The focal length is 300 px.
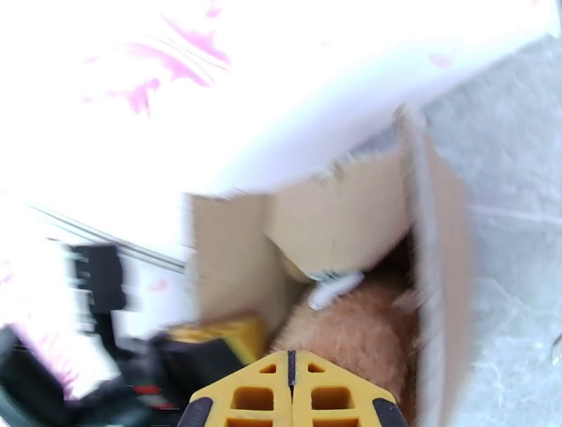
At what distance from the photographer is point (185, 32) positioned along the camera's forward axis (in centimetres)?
33.0

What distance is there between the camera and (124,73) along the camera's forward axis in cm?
36.5

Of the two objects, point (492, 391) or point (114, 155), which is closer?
point (492, 391)

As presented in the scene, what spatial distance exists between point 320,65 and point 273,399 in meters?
0.427

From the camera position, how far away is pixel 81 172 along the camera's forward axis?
524mm

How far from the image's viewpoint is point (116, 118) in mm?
431

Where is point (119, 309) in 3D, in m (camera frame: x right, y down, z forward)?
(-0.100, 0.056, 0.146)

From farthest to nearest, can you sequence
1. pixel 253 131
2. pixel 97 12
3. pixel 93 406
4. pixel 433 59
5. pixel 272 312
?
pixel 253 131, pixel 433 59, pixel 97 12, pixel 272 312, pixel 93 406

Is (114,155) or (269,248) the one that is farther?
(114,155)

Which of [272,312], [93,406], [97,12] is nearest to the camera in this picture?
[93,406]

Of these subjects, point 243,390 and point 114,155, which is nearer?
point 243,390

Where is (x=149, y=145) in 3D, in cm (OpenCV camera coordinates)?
(-26.2, -12.8, 49.6)

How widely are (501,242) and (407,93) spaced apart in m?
0.283

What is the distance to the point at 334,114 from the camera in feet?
1.546

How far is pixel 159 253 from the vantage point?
832 mm

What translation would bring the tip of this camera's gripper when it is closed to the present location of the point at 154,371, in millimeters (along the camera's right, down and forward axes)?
(-78, 39, 45)

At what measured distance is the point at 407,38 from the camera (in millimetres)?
350

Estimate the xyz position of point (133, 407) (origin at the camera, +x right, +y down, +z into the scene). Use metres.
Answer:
(-0.098, 0.121, 0.133)

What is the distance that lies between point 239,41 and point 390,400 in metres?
0.422

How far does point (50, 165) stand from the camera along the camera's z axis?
19.16 inches

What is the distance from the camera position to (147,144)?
0.492 metres

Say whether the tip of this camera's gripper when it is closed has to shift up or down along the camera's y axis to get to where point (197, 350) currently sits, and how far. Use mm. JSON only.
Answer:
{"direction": "down", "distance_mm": 33}

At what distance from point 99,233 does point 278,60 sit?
677 mm

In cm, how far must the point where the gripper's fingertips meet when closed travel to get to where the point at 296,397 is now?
2.8

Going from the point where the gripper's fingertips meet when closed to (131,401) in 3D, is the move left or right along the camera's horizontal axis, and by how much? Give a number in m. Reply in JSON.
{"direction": "left", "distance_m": 0.102}

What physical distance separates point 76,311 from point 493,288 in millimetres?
878

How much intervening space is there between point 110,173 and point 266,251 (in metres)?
0.498
